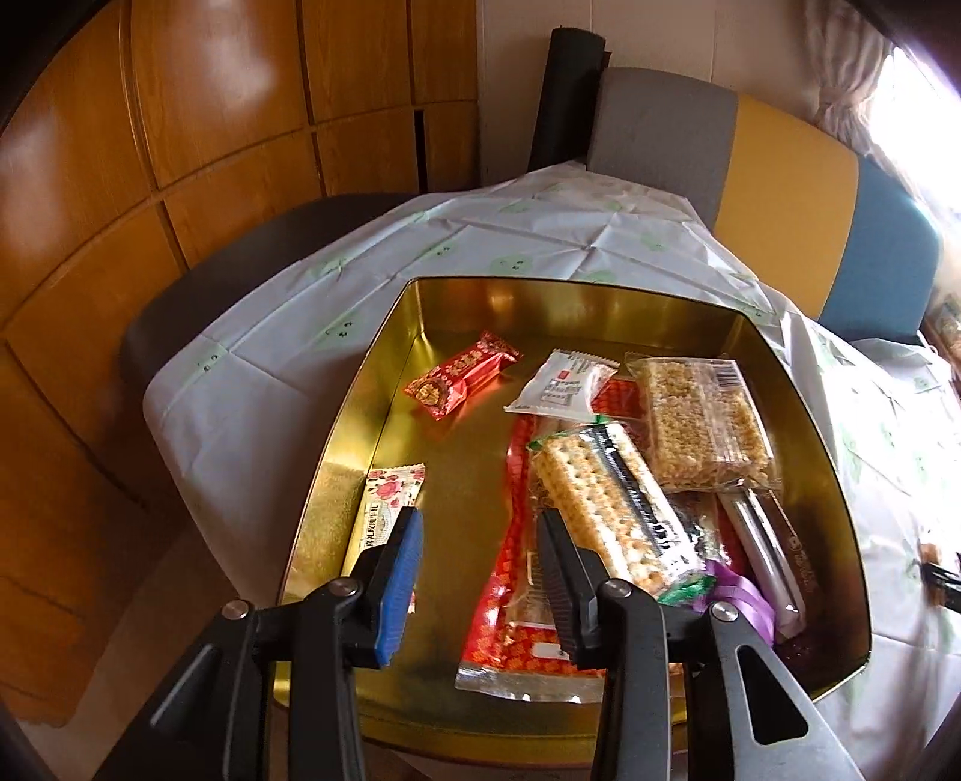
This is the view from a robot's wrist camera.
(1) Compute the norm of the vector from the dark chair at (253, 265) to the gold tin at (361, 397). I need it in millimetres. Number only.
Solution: 425
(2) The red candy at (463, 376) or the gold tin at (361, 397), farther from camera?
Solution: red candy
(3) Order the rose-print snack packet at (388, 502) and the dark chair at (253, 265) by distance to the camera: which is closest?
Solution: rose-print snack packet
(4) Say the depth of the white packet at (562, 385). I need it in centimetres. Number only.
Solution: 21.7
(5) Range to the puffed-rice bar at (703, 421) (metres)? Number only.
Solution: 0.186
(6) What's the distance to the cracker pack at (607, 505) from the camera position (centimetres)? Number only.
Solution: 15.2
